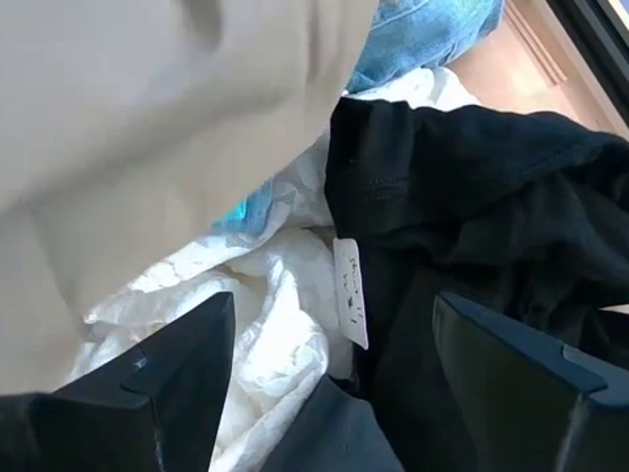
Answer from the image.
What's farther from the viewpoint: the spot at pixel [210, 338] or the spot at pixel [607, 104]?
Answer:
the spot at pixel [607, 104]
So how far away from us is the spot at pixel [379, 214] in this picture? I need it in cm.
Answer:
19.1 centimeters
Compared with the spot at pixel [98, 353], is the spot at pixel [513, 51] closer to the camera? Answer yes or no.
Answer:
no
I need the actual distance from the spot at pixel [240, 324] to the spot at pixel [513, 51], not the on-screen one. I need it in cm.
Answer:
26.7 centimeters
Quick check: how far is the spot at pixel [98, 353] from the spot at pixel [198, 283]? I need it in cm.
Answer:
6.5 centimeters
